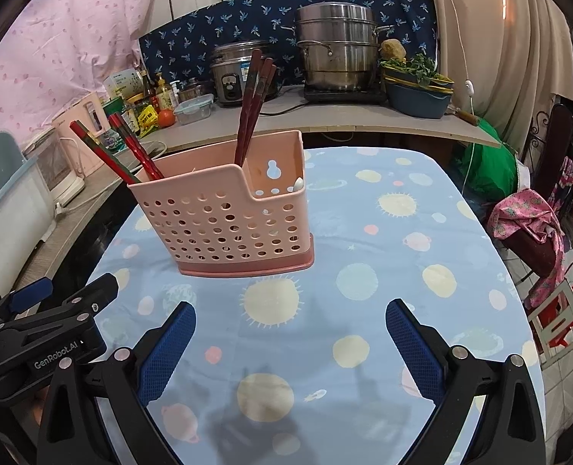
**How far back from the lens is the spot at (314, 165) (inches)?**
17.8 in

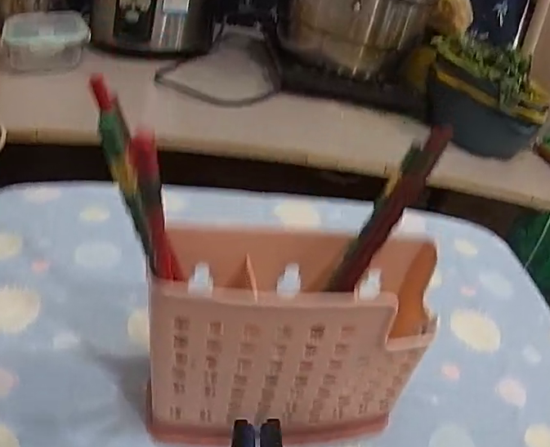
**How far back from the lens is the spot at (33, 436) (inches)?**
11.9 in

